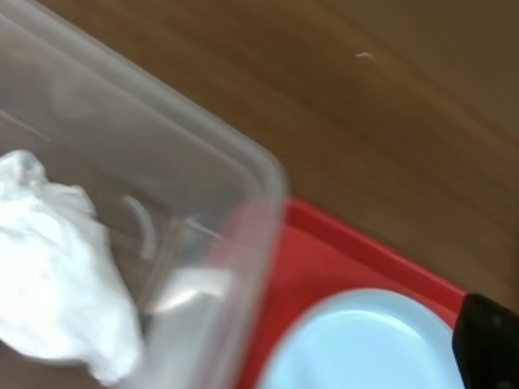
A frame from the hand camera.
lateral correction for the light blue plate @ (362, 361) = right
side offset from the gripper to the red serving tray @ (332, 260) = right by 0.07 metres
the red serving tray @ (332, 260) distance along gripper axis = 0.18 metres
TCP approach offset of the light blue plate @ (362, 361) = 0.14 metres
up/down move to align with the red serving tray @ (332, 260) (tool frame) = down by 0.14 metres
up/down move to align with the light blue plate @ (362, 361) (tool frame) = down by 0.18 metres
